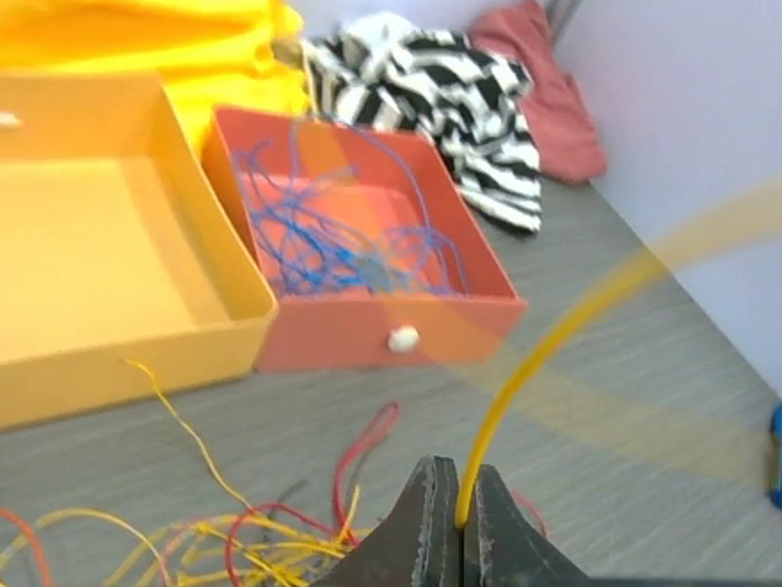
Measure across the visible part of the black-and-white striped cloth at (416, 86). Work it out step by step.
True size ≈ 23.5 cm
Edge pixels: (337, 36), (538, 163)
Apparent size = sqrt((538 - 337)^2 + (163 - 36)^2) = 238 px
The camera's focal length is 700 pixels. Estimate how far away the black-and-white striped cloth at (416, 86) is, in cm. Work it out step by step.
Distance = focal length * true size / apparent size = 700 * 23.5 / 238 = 69.1 cm
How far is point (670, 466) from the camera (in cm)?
56.2
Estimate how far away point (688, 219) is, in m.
0.783
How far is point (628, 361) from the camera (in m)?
0.624
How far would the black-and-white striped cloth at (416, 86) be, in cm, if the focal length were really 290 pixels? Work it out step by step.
Distance = focal length * true size / apparent size = 290 * 23.5 / 238 = 28.6 cm
